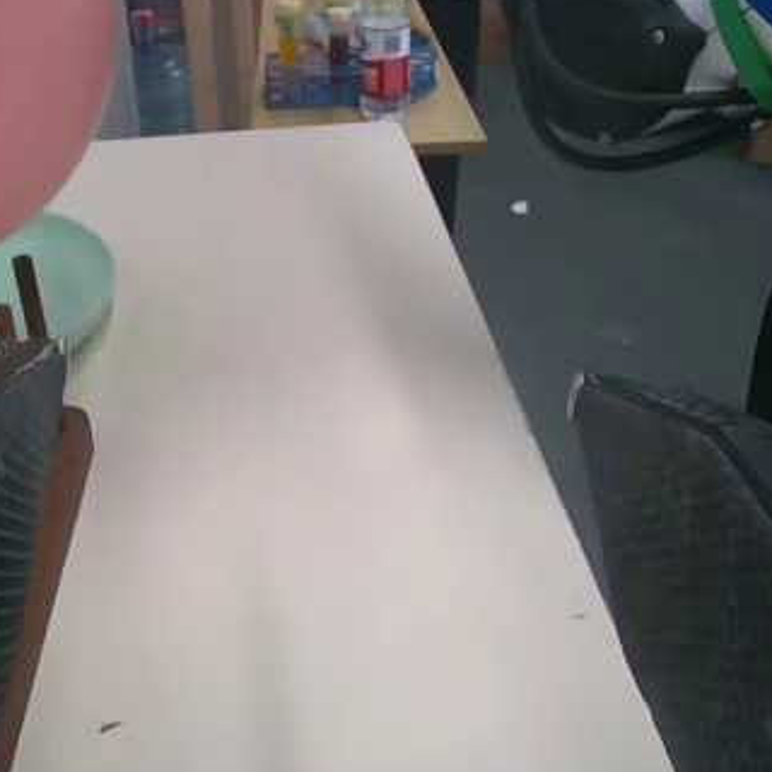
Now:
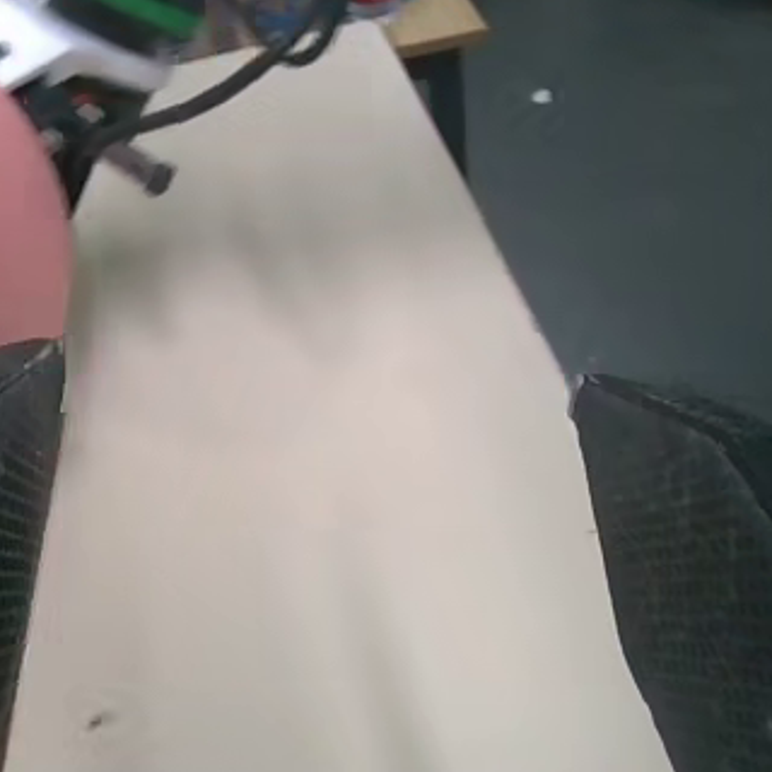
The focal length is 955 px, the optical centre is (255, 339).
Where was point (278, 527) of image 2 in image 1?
[273, 571]
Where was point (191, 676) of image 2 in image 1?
[182, 694]
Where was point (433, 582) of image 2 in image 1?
[411, 639]
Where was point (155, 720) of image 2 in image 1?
[145, 729]
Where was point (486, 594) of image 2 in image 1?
[458, 656]
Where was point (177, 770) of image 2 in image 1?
out of view
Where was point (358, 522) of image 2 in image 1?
[346, 576]
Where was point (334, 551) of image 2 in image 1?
[322, 599]
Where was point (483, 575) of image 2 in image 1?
[457, 639]
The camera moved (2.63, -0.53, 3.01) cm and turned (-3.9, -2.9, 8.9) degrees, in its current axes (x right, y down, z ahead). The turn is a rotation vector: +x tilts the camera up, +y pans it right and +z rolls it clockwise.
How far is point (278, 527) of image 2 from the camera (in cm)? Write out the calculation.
Same point in image 1: (273, 571)
Lens distortion: small
With the camera's turn undone = (273, 571) rotated by (3.9, 2.9, -8.9) degrees = (351, 495)
Parallax in x = 351 − 278 = 73 px
Pixels from centre = 351 − 255 = 96 px
Depth = (focal length × move right − pixels from centre × move ahead) / parallax = (955 × 2.63 − 96 × 3.01) / 73 = (2511.65 − 288.96) / 73 = 2222.69 / 73 = 30.4 cm
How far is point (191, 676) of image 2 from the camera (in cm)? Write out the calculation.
Same point in image 1: (182, 694)
Lens distortion: small
With the camera's turn undone = (182, 694) rotated by (3.9, 2.9, -8.9) degrees = (281, 625)
Parallax in x = 281 − 191 = 90 px
Pixels from centre = 281 − 255 = 26 px
Depth = (focal length × move right − pixels from centre × move ahead) / parallax = (955 × 2.63 − 26 × 3.01) / 90 = (2511.65 − 78.26) / 90 = 2433.39 / 90 = 27.0 cm
